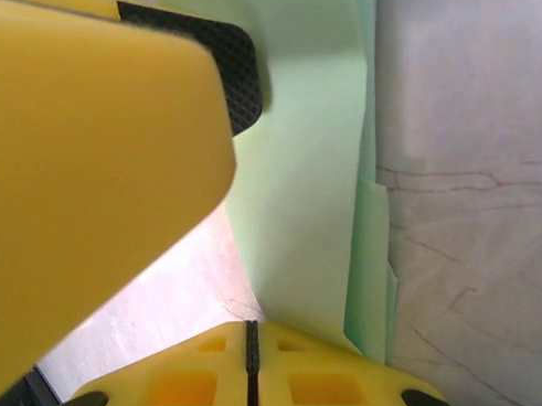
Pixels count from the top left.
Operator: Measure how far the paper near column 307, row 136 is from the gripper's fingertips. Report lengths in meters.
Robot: 0.049 metres
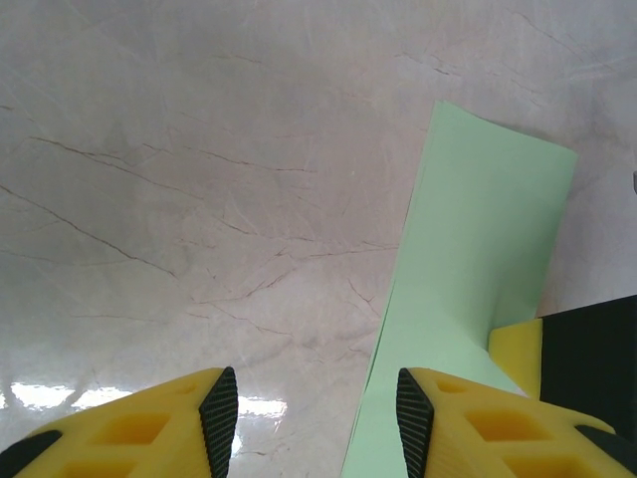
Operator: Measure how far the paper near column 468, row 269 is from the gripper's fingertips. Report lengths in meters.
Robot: 0.138 metres
